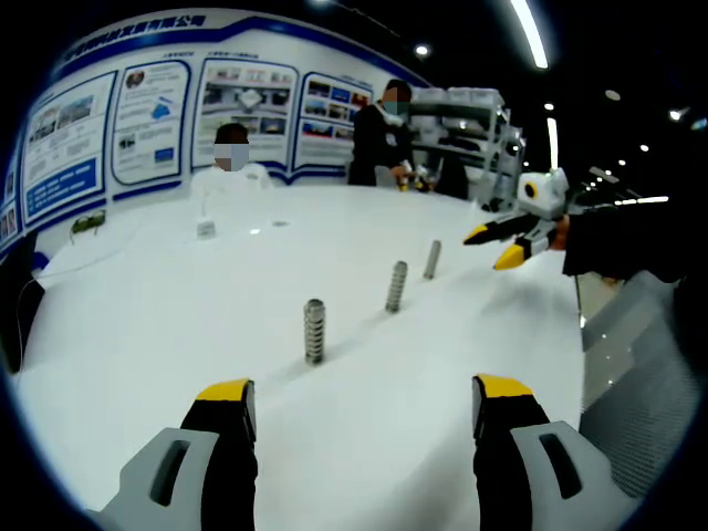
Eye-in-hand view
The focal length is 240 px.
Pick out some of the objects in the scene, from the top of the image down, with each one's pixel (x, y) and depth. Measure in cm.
1. small white box: [430, 94]; 208.6 cm
2. blue white poster: [257, 95]; 148.9 cm
3. small white box: [461, 95]; 184.4 cm
4. blue white poster: [329, 107]; 200.3 cm
5. grey metal shelf: [417, 108]; 245.1 cm
6. small white box: [418, 122]; 283.3 cm
7. grey metal shelf: [478, 135]; 300.9 cm
8. small white box: [206, 227]; 35.5 cm
9. silver metal spring: [436, 247]; 32.0 cm
10. silver metal spring: [394, 298]; 24.9 cm
11. silver metal spring: [314, 310]; 15.4 cm

